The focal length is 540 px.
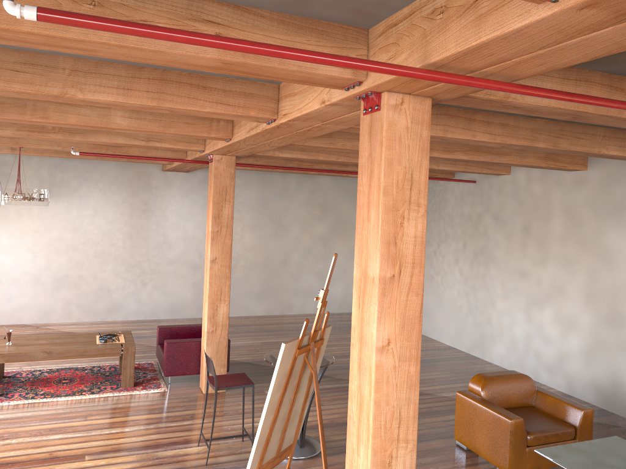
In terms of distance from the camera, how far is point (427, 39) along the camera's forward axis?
7.61ft

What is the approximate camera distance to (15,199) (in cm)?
720

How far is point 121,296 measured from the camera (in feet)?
36.0

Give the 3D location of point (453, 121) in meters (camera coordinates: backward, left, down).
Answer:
(-4.80, -1.25, -0.78)

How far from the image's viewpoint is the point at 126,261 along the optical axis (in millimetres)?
11008

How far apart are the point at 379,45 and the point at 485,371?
23.3 ft

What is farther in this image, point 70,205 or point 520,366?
point 70,205

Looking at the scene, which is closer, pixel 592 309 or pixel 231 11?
pixel 231 11

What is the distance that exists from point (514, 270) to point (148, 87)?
6735mm

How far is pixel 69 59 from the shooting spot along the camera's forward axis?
3.62m

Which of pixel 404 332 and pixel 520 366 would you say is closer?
pixel 404 332

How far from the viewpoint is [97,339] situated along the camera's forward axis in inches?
286

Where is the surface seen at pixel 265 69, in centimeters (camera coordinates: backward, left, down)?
(-270, 24, -70)

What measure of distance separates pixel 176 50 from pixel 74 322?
9.62m

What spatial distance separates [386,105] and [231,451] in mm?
4047

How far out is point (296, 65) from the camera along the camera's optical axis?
267 centimetres

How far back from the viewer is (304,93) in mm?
3665

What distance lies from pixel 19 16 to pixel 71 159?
31.6 ft

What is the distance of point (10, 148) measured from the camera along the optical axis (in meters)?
8.66

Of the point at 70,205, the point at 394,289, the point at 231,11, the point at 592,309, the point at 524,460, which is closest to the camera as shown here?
the point at 231,11

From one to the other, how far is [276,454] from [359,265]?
176 centimetres

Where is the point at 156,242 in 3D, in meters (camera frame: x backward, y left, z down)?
(-11.22, 3.24, 0.68)

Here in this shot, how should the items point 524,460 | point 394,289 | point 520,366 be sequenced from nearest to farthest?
point 394,289
point 524,460
point 520,366
